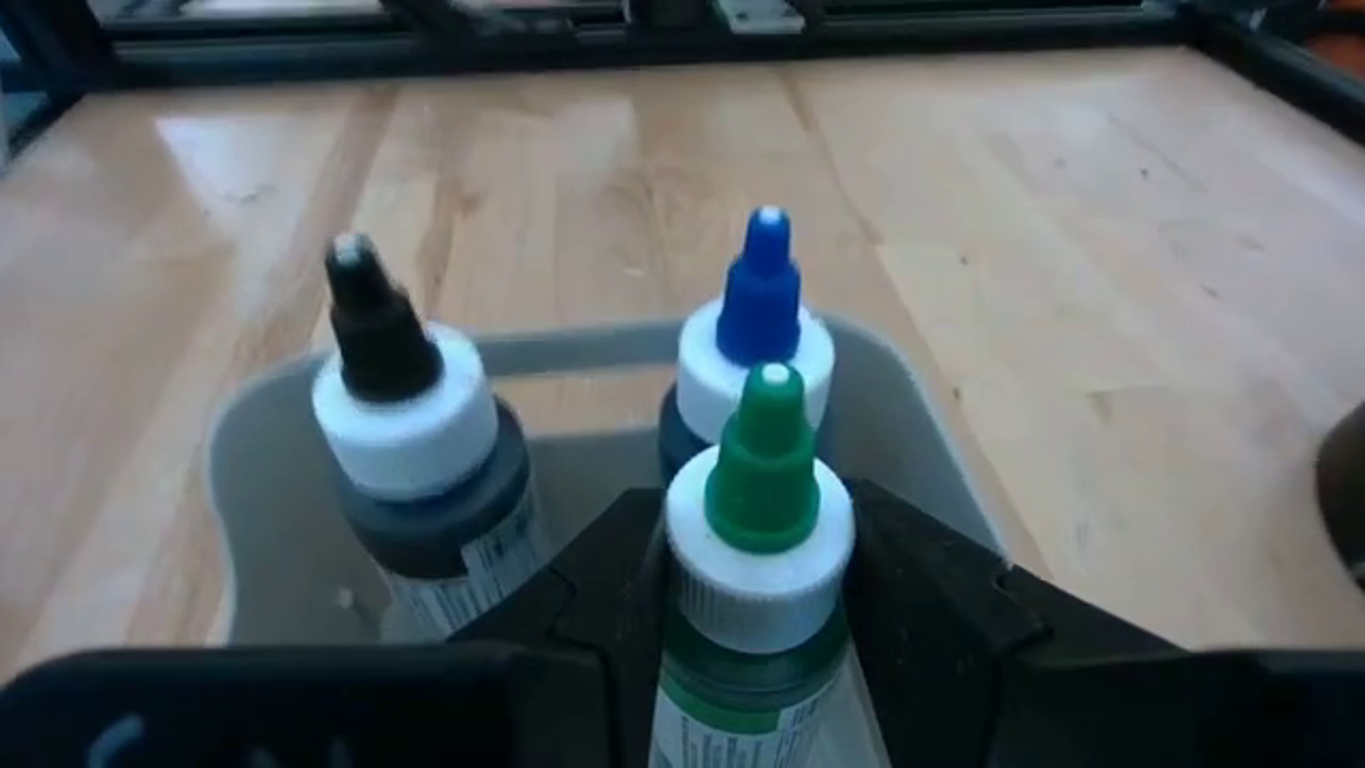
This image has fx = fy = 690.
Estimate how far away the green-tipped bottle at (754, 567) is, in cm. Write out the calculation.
True size: about 2.1 cm
Edges: (678, 563), (840, 572)
Apparent size = sqrt((840 - 678)^2 + (572 - 563)^2) = 162 px
Distance from the camera = focal length * true size / apparent size = 690 * 2.1 / 162 = 8.9 cm
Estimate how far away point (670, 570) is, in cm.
9.4
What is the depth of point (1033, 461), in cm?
22.6
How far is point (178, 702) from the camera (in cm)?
3.6
